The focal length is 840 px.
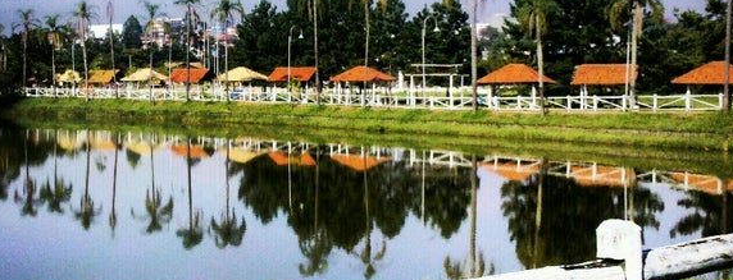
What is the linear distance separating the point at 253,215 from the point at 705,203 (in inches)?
419

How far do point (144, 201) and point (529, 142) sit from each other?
20.4 metres

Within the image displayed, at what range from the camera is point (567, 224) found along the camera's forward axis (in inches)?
672

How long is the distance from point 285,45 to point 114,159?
46.6 metres

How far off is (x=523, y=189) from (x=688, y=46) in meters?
37.0

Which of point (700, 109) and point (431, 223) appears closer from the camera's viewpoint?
point (431, 223)

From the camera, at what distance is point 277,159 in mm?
31976

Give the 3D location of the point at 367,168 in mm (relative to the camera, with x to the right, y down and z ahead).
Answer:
(22, 954, 28386)

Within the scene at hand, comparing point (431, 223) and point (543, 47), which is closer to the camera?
point (431, 223)

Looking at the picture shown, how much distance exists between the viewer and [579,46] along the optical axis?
183ft

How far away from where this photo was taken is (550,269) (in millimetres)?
5047

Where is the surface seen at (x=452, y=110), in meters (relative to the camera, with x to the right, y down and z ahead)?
(4.58, -1.56, 44.34)

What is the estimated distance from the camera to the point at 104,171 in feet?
95.5

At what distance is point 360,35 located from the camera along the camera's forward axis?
73.9 metres

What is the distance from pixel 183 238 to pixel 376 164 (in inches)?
542

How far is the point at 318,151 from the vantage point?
35.0 m

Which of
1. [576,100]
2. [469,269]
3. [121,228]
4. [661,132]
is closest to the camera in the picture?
[469,269]

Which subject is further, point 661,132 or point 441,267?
point 661,132

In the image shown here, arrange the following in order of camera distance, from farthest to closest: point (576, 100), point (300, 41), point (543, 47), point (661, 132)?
point (300, 41) → point (543, 47) → point (576, 100) → point (661, 132)

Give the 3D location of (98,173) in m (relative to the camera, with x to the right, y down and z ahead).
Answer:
(-9.18, 1.14, 28.80)

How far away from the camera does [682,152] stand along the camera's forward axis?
32069 millimetres

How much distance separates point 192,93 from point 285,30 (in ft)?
55.1

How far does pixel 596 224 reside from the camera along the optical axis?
1700 cm
